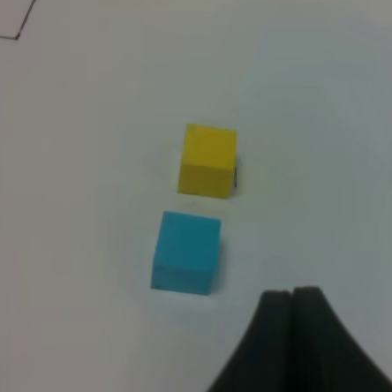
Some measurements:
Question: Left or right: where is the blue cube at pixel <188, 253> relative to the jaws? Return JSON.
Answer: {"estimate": "left"}

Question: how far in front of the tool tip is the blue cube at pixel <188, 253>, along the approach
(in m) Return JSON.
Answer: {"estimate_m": 0.208}

